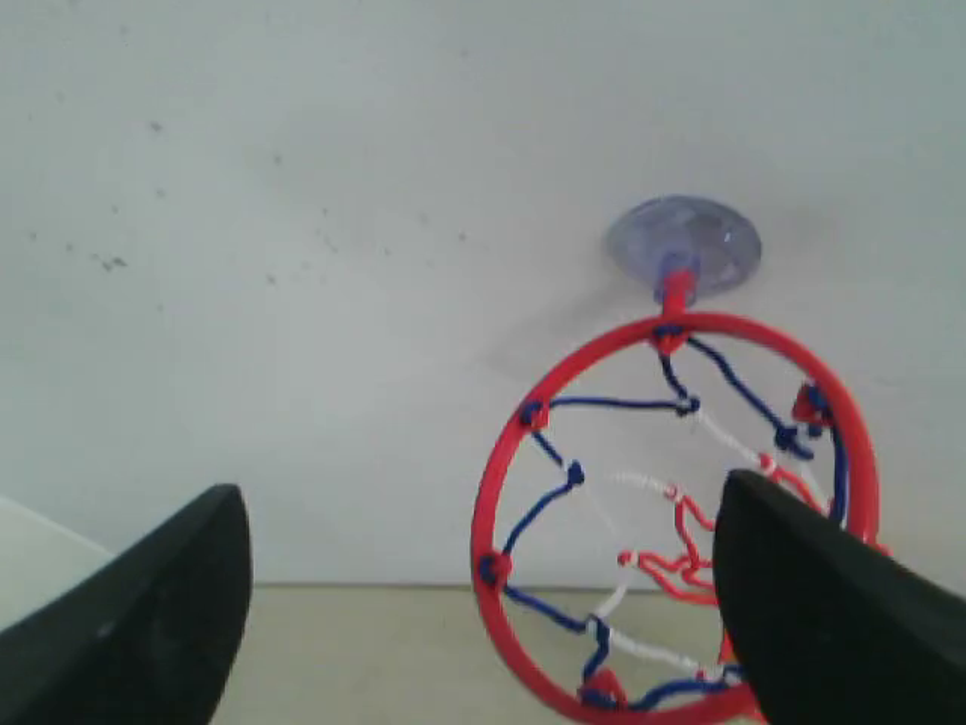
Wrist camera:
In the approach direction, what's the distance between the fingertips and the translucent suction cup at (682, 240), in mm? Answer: 101 mm
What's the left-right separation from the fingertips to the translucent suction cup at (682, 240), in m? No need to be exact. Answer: right: 0.06 m
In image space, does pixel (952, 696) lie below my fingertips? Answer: yes
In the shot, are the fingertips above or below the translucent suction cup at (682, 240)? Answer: below
